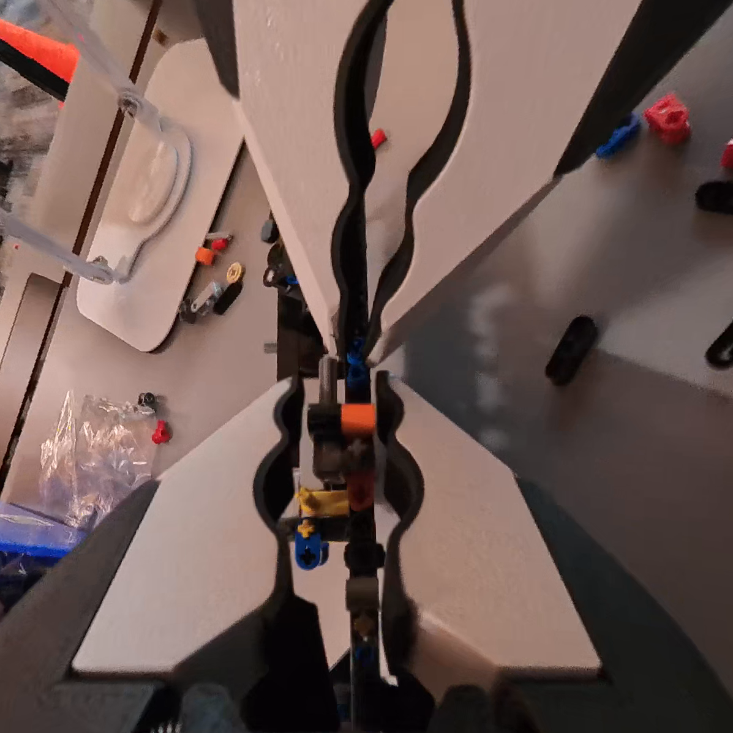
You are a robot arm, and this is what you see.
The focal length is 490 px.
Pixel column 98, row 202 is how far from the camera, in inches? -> 18.0 inches
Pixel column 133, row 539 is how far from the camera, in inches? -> 3.0 inches
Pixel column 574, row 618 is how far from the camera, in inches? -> 2.6 inches
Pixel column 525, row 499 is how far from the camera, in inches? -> 3.5 inches
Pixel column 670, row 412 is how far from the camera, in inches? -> 6.1 inches
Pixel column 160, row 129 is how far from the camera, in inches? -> 15.7 inches
